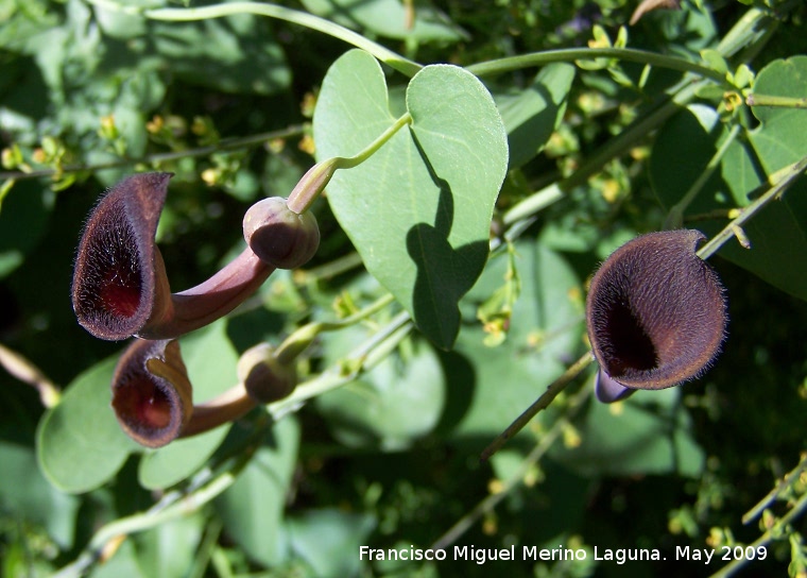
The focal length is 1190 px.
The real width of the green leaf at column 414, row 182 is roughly two centimetres.
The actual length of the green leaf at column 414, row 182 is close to four centimetres.
